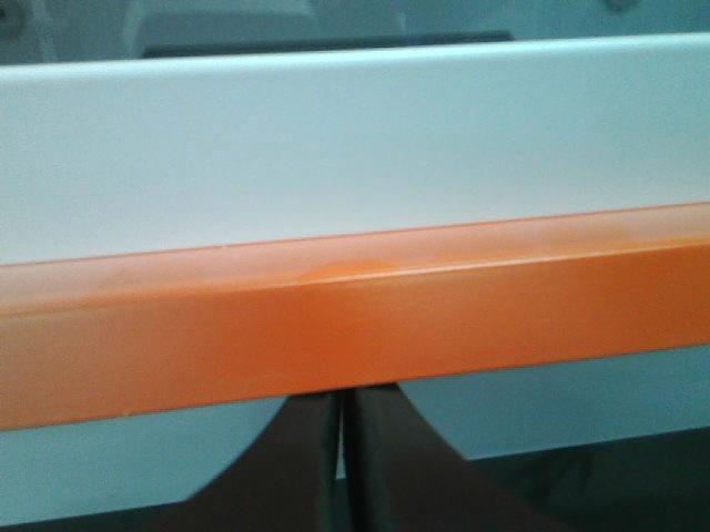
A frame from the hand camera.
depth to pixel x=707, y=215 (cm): 12.3
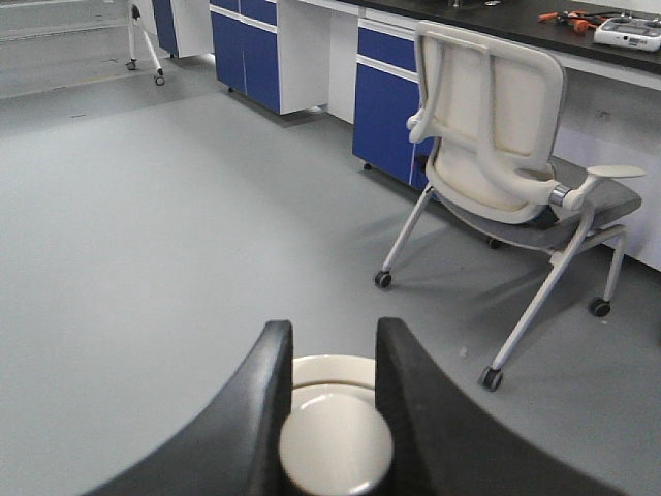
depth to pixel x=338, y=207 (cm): 220.1
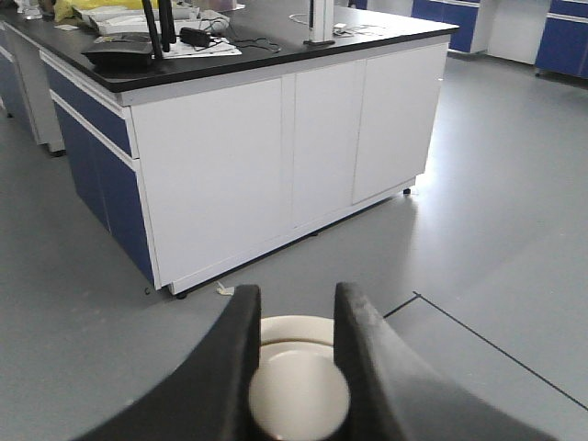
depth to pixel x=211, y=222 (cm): 154.3
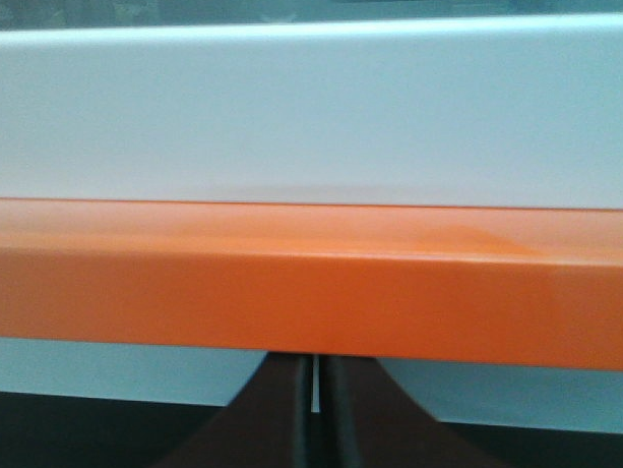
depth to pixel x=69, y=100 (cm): 11.3
